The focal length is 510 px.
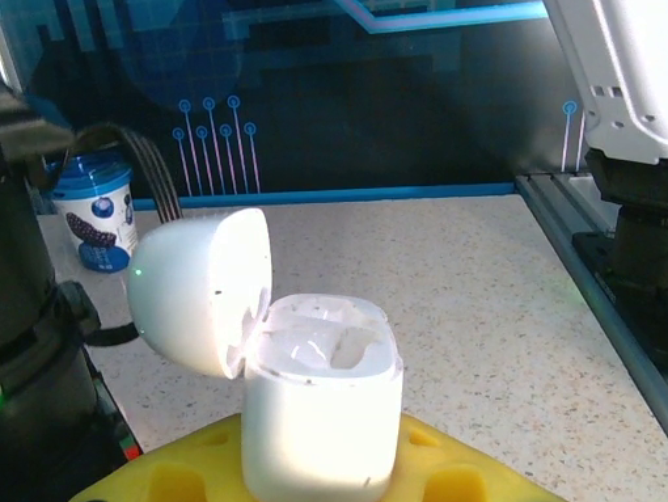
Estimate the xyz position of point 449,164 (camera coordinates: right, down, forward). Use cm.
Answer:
(16.0, -11.9, 71.7)

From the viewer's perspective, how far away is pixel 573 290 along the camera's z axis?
0.434 metres

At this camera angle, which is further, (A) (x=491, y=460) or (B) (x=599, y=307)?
(B) (x=599, y=307)

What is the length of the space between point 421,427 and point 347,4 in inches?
25.92

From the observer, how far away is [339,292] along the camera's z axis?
46.0 cm

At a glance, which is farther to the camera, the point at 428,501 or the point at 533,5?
the point at 533,5

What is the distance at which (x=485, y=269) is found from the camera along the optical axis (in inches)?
18.88

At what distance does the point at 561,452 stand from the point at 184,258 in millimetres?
288

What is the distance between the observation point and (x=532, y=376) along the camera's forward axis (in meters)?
0.341

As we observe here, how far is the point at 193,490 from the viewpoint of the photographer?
2.68 inches

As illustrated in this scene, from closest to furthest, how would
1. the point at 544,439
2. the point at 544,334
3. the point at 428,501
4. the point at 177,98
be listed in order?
the point at 428,501, the point at 544,439, the point at 544,334, the point at 177,98

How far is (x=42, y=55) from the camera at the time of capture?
0.714 meters

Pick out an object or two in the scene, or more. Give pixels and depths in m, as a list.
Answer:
- white oval plastic charging case [318, 409]: 0.056 m

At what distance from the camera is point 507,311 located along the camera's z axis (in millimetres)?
413

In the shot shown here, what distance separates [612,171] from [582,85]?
0.287 feet

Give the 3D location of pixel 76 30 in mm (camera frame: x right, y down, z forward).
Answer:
(-357, -305, 694)

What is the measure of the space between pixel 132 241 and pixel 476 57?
0.476 metres

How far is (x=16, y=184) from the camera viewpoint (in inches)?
4.99
